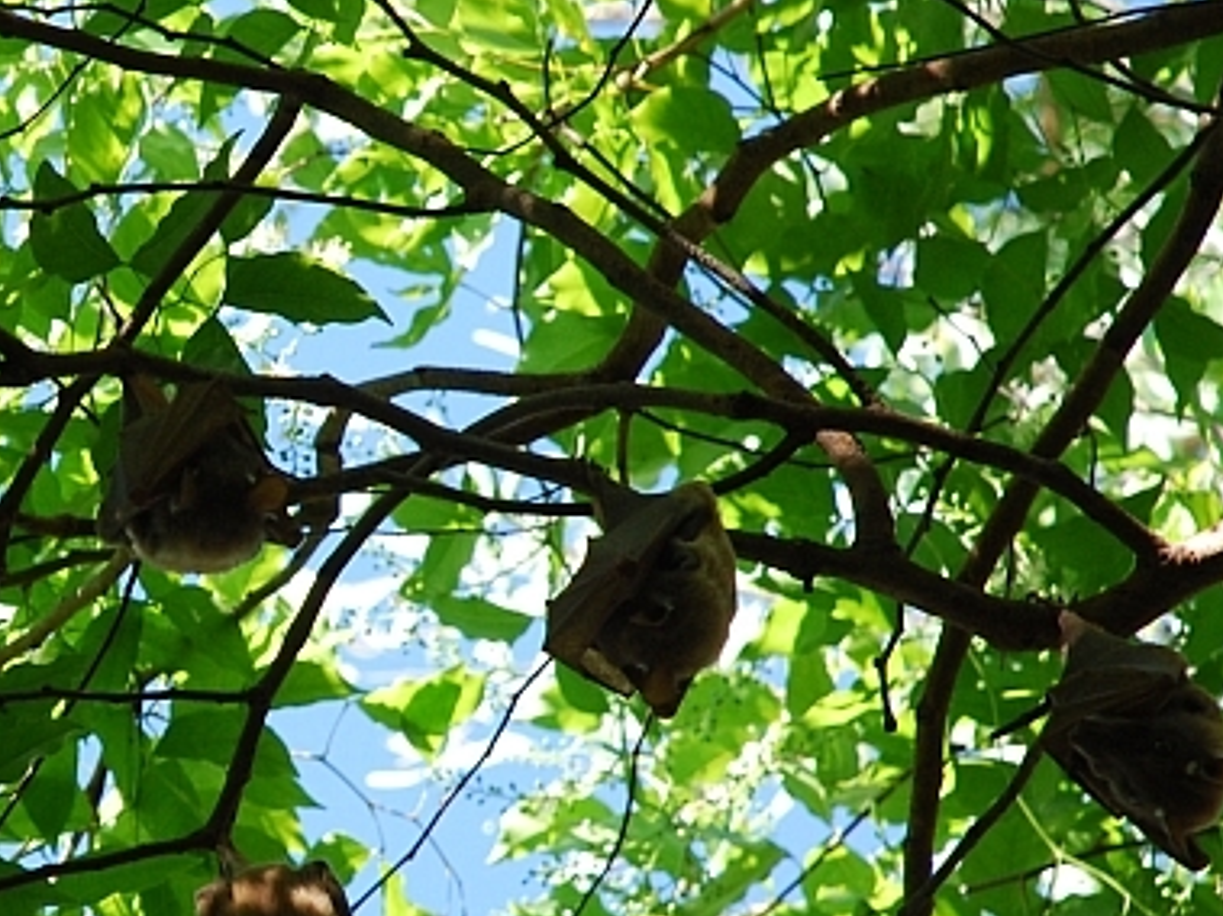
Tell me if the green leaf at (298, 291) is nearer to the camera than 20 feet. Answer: yes
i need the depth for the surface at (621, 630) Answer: 7.3 feet
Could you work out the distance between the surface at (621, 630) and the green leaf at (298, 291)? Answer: 1.4 feet
